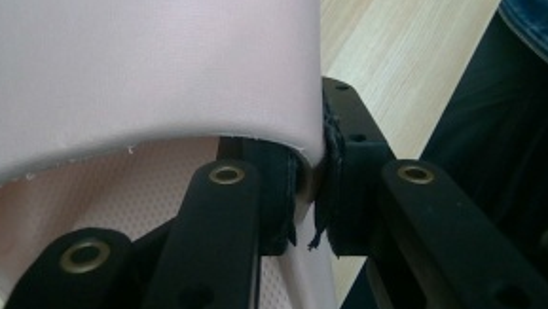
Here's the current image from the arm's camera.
The camera is separated from the surface at (503, 124) by 34.1 centimetres.
The camera is separated from the surface at (95, 133) by 8.1 centimetres.
The camera is separated from the surface at (420, 76) by 27.7 centimetres.
The camera is separated from the surface at (164, 120) by 8.3 centimetres.
The camera is separated from the surface at (393, 63) by 27.2 centimetres.
